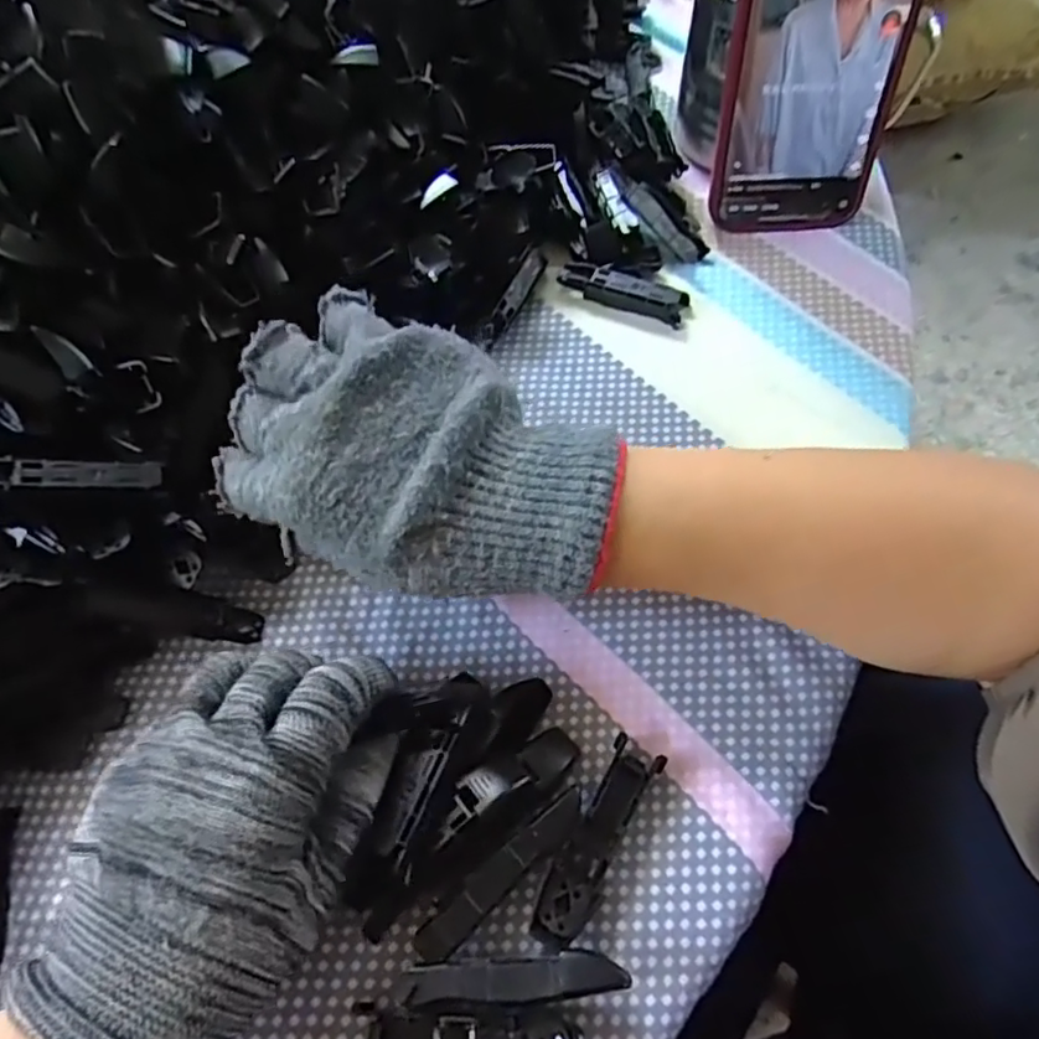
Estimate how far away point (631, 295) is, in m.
0.35
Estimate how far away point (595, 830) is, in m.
0.24
